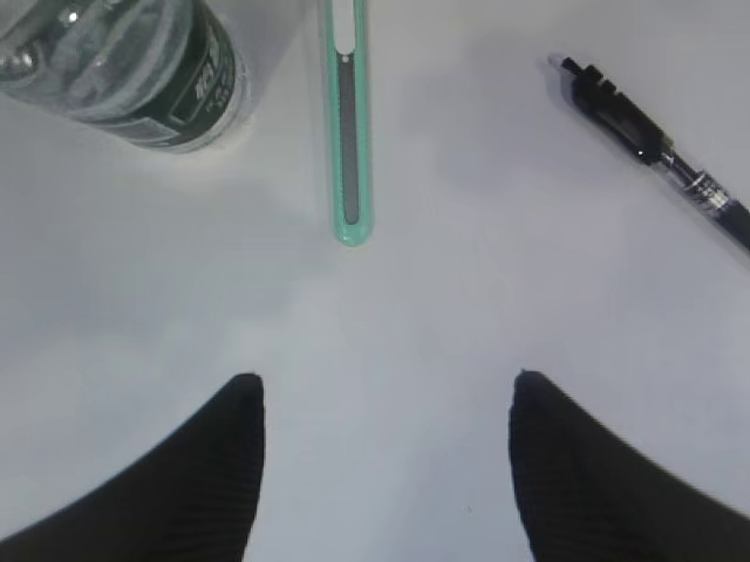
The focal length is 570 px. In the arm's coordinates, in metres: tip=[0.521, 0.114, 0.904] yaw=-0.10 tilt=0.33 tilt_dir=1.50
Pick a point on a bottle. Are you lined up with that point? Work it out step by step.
Bottle: pixel (147, 70)
Going straight down, the gripper lands at: (386, 322)
Gap right in the image: about -0.067 m
Gap up in the image: about 0.083 m
Image right, in the arm's axes = (cos(yaw), sin(yaw)) = (cos(-0.10), sin(-0.10)) = (0.995, -0.100)
Image up, in the arm's axes = (-sin(yaw), cos(yaw)) = (0.100, 0.995)
Move = gap right * image right + gap up * image up = -0.067 * (0.995, -0.100) + 0.083 * (0.100, 0.995) = (-0.058, 0.089) m
Goal = tip + move = (0.521, 0.114) + (-0.058, 0.089) = (0.463, 0.203) m
Length of the move = sqrt((-0.058)^2 + 0.089^2) = 0.106 m
Lined up (within 0.02 m)? 0.106 >= 0.02, so no
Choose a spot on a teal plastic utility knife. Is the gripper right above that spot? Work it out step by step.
Teal plastic utility knife: pixel (345, 192)
Going straight down, the gripper lands at: (386, 322)
Gap right in the image: about -0.019 m
Gap up in the image: about 0.057 m
Image right, in the arm's axes = (cos(yaw), sin(yaw)) = (cos(-0.10), sin(-0.10)) = (0.995, -0.100)
Image up, in the arm's axes = (-sin(yaw), cos(yaw)) = (0.100, 0.995)
Move = gap right * image right + gap up * image up = -0.019 * (0.995, -0.100) + 0.057 * (0.100, 0.995) = (-0.013, 0.059) m
Goal = tip + move = (0.521, 0.114) + (-0.013, 0.059) = (0.508, 0.173) m
Length of the move = sqrt((-0.013)^2 + 0.059^2) = 0.060 m
Lined up (within 0.02 m)? 0.060 >= 0.02, so no
